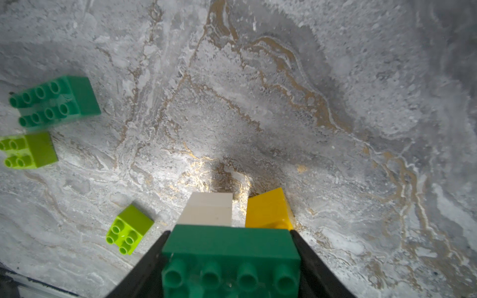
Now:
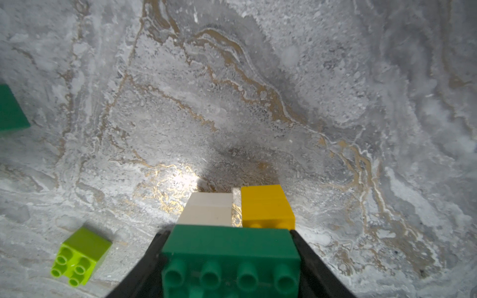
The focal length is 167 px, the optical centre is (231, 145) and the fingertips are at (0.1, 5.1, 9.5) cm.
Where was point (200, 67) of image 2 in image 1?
[253, 71]
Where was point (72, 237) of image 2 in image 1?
[123, 211]
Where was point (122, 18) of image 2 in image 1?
[188, 25]
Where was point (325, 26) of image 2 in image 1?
[383, 38]
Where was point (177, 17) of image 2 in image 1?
[237, 25]
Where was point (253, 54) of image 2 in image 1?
[305, 62]
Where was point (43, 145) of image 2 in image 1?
[108, 130]
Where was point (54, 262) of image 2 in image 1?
[109, 231]
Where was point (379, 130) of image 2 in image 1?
[431, 144]
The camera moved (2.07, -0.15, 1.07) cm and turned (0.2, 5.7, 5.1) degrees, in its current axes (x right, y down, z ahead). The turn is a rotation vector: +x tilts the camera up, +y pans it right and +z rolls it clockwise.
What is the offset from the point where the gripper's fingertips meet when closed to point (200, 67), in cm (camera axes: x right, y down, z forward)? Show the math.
Match in image 1: (253, 71)
Lens distortion: small
With the camera's turn undone = (253, 71) rotated by (-0.2, -5.7, -5.1) degrees = (230, 71)
Parallax in x = 230 - 200 = 30 px
Pixels from centre = 230 - 231 = -1 px
Depth = (focal length * move right - pixels from centre * move ahead) / parallax = (167 * 2.07 - (-1) * 1.07) / 30 = (345.69 - (-1.07)) / 30 = 346.76 / 30 = 11.6 cm
Right of the camera ~ -2.1 cm
Down from the camera ~ -5.0 cm
Offset = (right, down, depth) - fingertips = (-2.1, -5.0, 11.6) - (0.1, 5.1, 9.5) = (-2.2, -10.1, 2.1) cm
Would the fingertips close on that exact spot? no
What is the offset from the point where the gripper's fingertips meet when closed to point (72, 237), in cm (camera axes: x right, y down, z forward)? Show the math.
Match in image 1: (123, 211)
Lens distortion: small
With the camera's turn undone = (123, 211) rotated by (-0.2, -5.7, -5.1) degrees = (105, 227)
Parallax in x = 105 - 72 = 33 px
Pixels from centre = 105 - 231 = -126 px
Depth = (focal length * move right - pixels from centre * move ahead) / parallax = (167 * 2.07 - (-126) * 1.07) / 33 = (345.69 - (-134.82)) / 33 = 480.51 / 33 = 14.6 cm
Right of the camera ~ -13.9 cm
Down from the camera ~ 7.5 cm
Offset = (right, down, depth) - fingertips = (-13.9, 7.5, 14.6) - (0.1, 5.1, 9.5) = (-14.0, 2.4, 5.1) cm
Would the fingertips close on that exact spot? no
